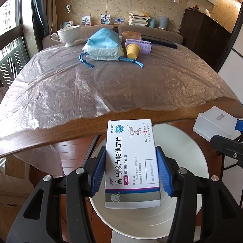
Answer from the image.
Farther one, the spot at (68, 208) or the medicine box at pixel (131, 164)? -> The medicine box at pixel (131, 164), it's more distant.
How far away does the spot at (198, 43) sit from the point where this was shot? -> About 1026 millimetres.
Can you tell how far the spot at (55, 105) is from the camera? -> About 155 millimetres from the camera.
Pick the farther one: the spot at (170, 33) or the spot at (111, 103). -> My answer is the spot at (170, 33).
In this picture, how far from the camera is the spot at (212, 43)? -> Close to 963 millimetres.
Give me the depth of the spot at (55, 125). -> Looks like 136 millimetres.
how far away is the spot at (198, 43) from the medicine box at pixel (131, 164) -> Straight line: 1779 millimetres.
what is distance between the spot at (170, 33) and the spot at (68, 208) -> My estimate is 1715 millimetres.
